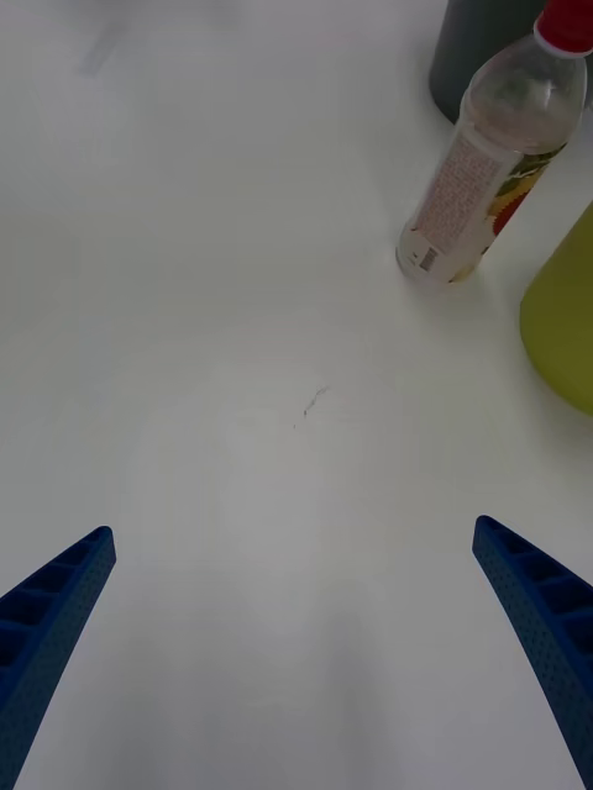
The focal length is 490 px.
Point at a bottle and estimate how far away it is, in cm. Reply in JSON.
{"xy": [512, 119], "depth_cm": 26.8}
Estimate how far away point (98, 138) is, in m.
0.417
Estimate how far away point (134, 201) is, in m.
0.399
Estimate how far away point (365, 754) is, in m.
0.284
